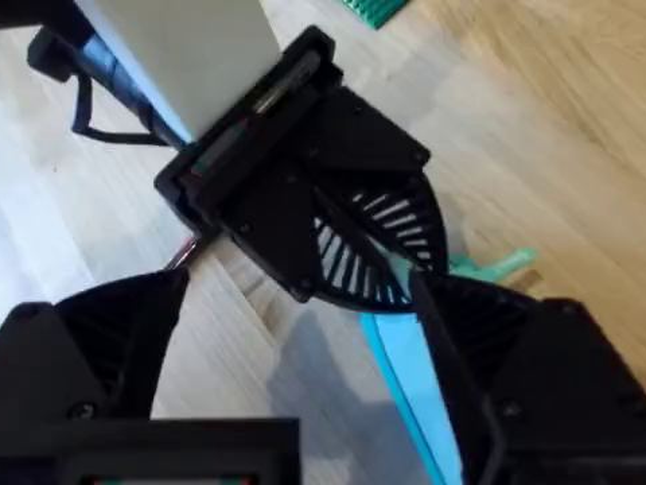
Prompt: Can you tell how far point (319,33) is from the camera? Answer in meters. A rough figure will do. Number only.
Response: 0.21

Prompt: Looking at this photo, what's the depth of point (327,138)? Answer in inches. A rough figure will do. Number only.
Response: 9

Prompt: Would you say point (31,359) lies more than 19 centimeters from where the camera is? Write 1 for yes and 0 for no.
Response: 0

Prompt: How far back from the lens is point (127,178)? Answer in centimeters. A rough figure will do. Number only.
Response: 40

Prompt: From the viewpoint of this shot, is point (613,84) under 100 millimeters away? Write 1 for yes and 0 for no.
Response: 0

